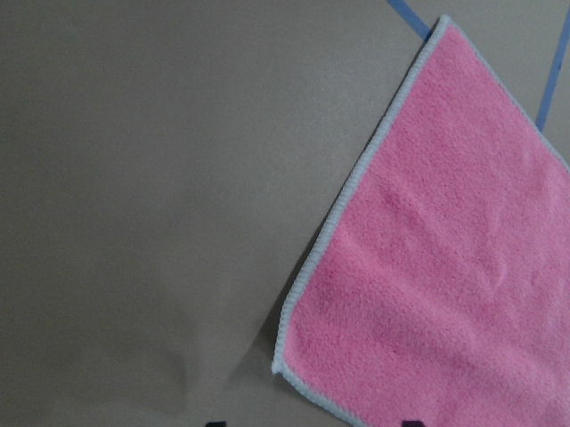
Going by depth from the camera, is pixel (x=465, y=198) the nearer one relative to pixel (x=233, y=386)? Write 1 for yes and 0 for no. 0
Going by depth from the camera, is pixel (x=550, y=373) the nearer one relative to pixel (x=153, y=178)? Write 1 for yes and 0 for no. 0
Going by depth from the camera, is pixel (x=51, y=256) the nearer one relative to pixel (x=369, y=357)? Write 1 for yes and 0 for no. 1
I'd like the distance from the camera to pixel (x=130, y=341). Give it in millimetres. 164 mm
